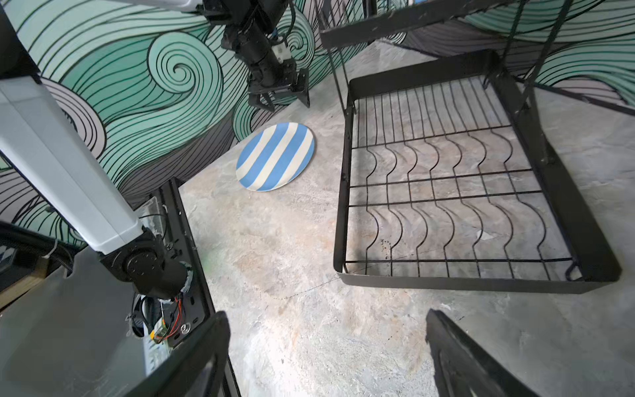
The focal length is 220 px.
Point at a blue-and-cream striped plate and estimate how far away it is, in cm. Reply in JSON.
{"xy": [276, 154], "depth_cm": 53.7}
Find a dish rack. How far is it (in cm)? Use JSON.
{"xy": [464, 210], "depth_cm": 33.5}
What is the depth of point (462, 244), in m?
0.31
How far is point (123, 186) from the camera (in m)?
0.55
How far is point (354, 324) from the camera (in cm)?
31.0
